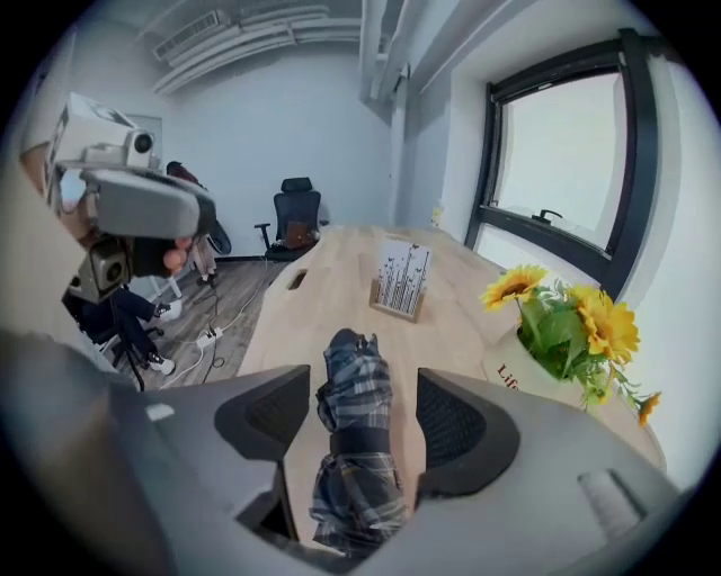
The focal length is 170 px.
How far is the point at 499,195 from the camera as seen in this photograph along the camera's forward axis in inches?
32.67

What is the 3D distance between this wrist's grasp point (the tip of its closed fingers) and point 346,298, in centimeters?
26.6

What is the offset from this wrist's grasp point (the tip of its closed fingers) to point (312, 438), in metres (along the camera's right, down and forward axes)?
(-0.049, 0.112, 0.037)

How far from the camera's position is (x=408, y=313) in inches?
12.40

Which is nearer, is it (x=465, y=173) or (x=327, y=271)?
(x=327, y=271)

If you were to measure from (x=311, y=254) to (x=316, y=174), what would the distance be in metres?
1.712

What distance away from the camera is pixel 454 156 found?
809 mm

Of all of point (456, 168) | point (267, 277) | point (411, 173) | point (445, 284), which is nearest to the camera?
point (445, 284)

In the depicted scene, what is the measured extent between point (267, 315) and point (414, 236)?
2.503 feet

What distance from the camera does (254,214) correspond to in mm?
1941

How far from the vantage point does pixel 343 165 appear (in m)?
1.722

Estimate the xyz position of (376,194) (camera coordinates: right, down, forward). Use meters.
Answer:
(0.156, -1.115, 1.898)

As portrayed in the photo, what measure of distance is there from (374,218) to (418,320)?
6.458 feet

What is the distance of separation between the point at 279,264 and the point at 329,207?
3.471 ft

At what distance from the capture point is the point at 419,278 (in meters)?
0.292

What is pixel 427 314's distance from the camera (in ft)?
1.073

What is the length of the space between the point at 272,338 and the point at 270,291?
0.160 metres

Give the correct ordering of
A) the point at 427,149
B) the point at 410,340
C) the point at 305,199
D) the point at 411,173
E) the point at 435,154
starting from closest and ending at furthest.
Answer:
the point at 410,340 → the point at 435,154 → the point at 427,149 → the point at 411,173 → the point at 305,199

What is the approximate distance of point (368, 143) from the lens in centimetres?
161.0

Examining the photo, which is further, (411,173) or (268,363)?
(411,173)

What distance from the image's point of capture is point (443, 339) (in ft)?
0.892

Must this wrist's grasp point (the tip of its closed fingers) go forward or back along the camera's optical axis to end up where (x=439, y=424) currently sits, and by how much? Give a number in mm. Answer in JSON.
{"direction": "back", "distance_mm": 47}

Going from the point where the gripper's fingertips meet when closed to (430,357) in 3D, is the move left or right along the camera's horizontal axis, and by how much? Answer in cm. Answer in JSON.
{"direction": "right", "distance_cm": 11.0}

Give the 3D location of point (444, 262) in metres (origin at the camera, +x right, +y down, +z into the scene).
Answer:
(0.282, -0.083, 0.560)

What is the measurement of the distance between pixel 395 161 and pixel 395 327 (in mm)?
1651

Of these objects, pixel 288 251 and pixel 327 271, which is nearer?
pixel 327 271

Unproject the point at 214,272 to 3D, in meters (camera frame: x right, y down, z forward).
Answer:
(-2.193, -0.196, 2.016)
